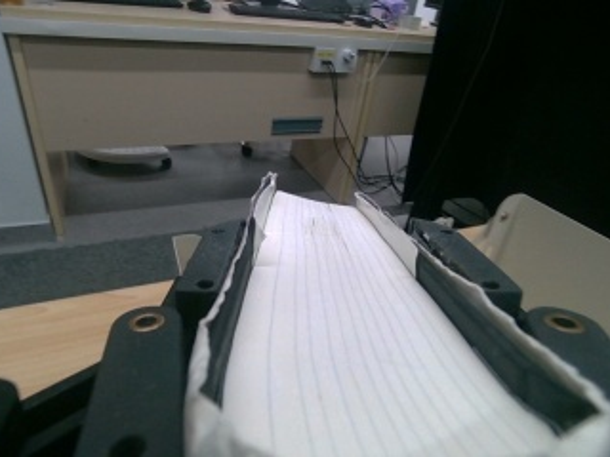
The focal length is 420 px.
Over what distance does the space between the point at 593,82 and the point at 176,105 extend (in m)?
1.242

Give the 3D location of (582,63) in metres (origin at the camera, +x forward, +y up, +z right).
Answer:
(1.130, 0.439, 0.736)

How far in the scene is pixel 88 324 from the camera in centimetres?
39.5

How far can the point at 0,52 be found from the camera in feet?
3.669

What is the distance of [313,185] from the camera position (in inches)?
82.58

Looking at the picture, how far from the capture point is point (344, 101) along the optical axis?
5.516ft

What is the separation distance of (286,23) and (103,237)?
3.359 ft

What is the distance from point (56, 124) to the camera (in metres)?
1.289

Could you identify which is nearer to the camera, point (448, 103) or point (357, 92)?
point (448, 103)

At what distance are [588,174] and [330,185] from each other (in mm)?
1061

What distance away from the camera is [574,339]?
0.219 feet

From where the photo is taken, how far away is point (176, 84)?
1.377m

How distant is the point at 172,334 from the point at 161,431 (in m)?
0.019

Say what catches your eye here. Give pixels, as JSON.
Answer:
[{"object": "book", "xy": [347, 334]}]

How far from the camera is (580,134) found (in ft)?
3.858

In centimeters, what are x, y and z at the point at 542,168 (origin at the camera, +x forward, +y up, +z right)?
(128.7, 18.2, 71.8)

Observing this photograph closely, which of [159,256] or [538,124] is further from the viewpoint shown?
[159,256]

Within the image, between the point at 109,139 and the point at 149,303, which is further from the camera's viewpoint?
the point at 109,139
